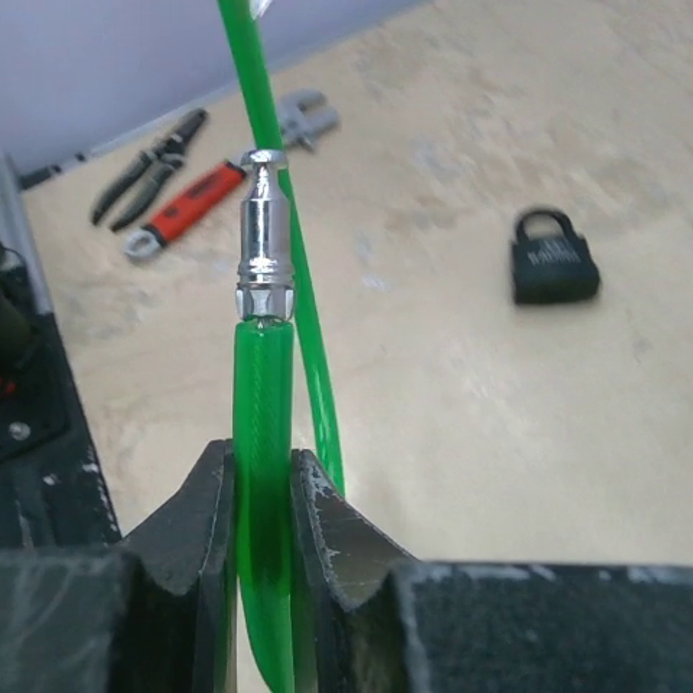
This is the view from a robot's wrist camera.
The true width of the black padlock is 5.4 cm.
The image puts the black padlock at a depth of 43.7 cm.
